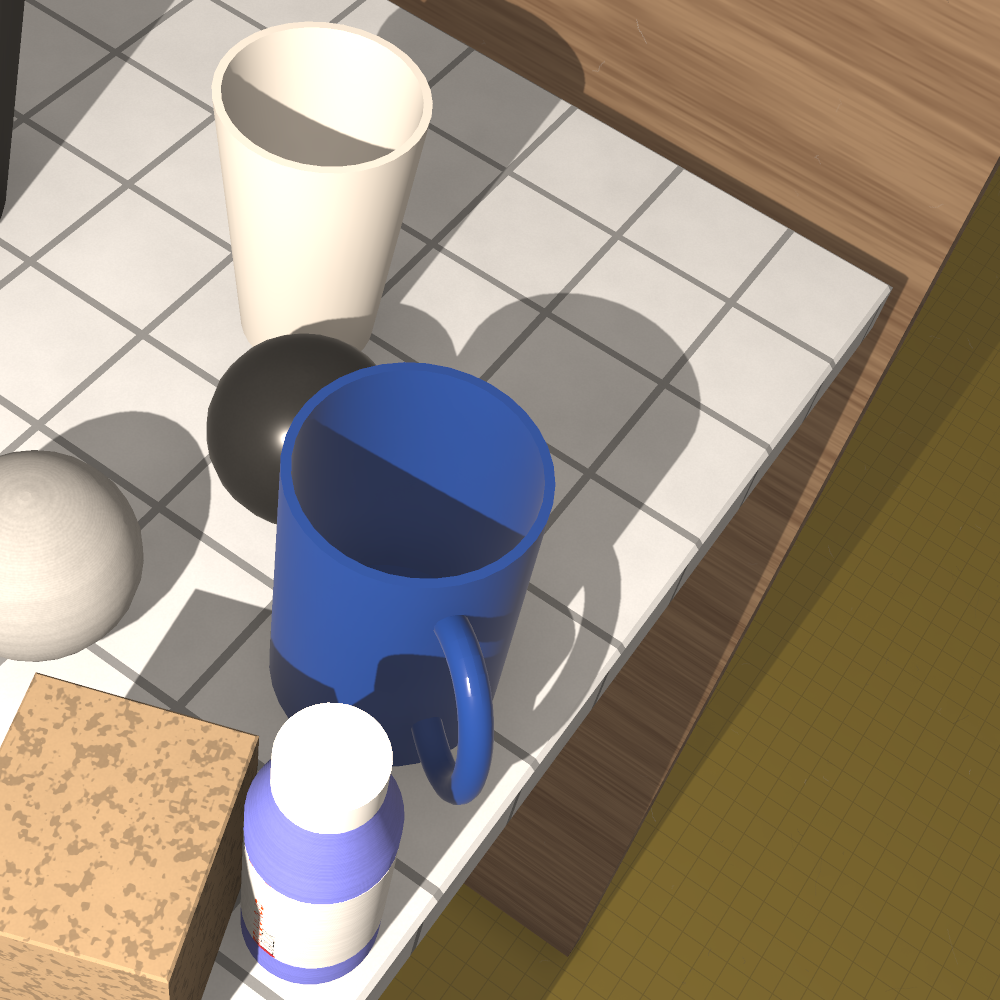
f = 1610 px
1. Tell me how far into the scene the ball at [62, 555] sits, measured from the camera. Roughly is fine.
Approximately 19 in
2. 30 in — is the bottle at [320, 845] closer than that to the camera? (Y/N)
Y
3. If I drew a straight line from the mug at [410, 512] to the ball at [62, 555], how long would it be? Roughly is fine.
Approximately 5 in
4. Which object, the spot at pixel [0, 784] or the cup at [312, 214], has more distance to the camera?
The cup at [312, 214]
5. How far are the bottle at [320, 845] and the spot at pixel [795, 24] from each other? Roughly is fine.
Approximately 17 in
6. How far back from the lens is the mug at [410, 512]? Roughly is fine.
Approximately 21 in
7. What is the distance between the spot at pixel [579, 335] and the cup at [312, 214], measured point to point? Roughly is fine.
Approximately 6 in
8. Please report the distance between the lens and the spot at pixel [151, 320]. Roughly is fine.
Approximately 24 in
